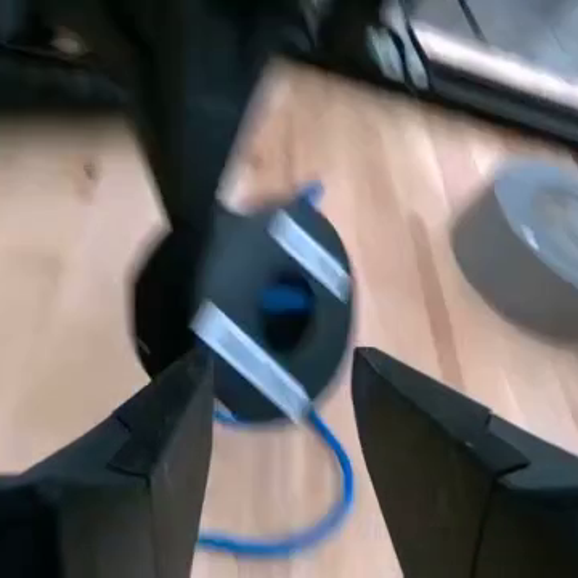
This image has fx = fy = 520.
> Tell me whether the jaws would still fall short of the grey tape roll at <564, 264> once pushed 0.3 metres along their axis.
[A] Yes [B] No
[B]
> Check whether the grey tape roll at <564, 264> lies right of the TCP.
[A] Yes [B] No
[A]
